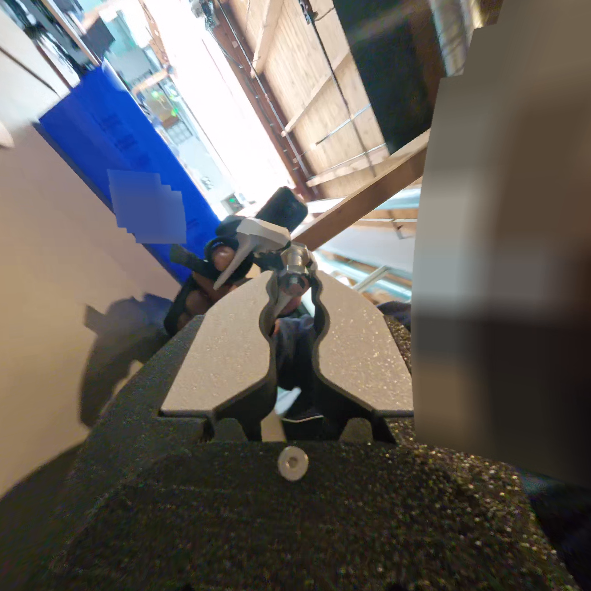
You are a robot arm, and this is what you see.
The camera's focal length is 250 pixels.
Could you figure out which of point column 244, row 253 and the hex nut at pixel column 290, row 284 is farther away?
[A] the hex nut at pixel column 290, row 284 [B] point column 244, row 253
[B]
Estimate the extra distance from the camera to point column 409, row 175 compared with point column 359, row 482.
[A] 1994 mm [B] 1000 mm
[A]
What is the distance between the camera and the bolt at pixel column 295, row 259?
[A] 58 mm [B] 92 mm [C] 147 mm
[C]
